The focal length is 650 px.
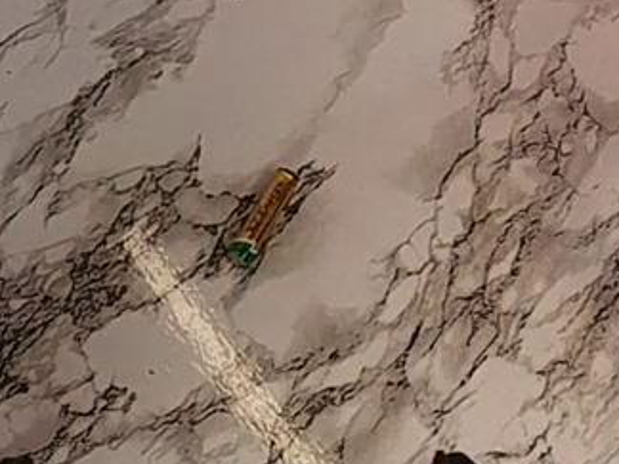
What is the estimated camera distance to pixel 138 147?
26.3 centimetres

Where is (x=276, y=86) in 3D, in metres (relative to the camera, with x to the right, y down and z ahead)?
(-0.014, -0.064, 0.281)

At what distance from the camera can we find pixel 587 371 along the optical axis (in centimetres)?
25.7

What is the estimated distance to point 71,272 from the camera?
0.796 ft

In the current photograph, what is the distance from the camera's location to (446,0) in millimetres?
310

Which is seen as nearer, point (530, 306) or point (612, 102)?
point (530, 306)

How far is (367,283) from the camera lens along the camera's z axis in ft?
0.846

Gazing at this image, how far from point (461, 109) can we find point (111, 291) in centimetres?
17.4

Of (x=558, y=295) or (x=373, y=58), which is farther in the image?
(x=373, y=58)

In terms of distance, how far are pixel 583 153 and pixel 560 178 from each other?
2.0 cm

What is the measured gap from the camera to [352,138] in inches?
10.93

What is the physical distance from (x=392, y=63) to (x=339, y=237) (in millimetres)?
90

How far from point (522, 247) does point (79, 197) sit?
189 mm

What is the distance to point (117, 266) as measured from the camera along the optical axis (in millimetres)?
246

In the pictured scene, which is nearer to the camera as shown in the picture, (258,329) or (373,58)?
(258,329)

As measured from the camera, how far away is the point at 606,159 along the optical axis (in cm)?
29.2

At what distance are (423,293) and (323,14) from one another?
0.458 feet

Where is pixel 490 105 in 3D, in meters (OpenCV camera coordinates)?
(0.086, -0.057, 0.293)

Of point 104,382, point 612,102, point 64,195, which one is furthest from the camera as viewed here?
point 612,102

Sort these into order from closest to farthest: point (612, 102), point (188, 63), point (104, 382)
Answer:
1. point (104, 382)
2. point (188, 63)
3. point (612, 102)

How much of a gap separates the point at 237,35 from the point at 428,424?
190mm

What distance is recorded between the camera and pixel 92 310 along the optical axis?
0.785ft

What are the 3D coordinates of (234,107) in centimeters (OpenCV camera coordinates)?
(-3.3, -5.4, 27.5)
